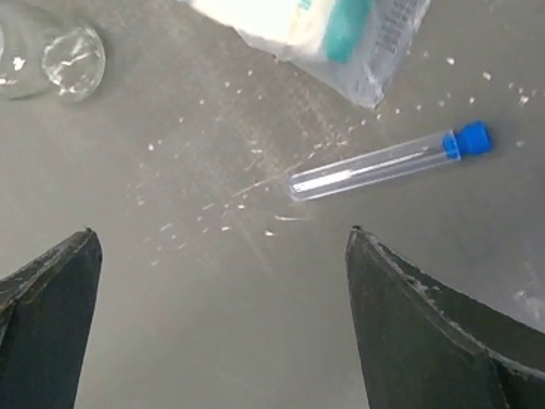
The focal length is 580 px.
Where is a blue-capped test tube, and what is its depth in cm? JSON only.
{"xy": [447, 146], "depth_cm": 24.0}
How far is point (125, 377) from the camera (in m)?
0.311
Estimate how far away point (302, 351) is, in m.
0.276
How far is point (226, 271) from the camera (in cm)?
28.8
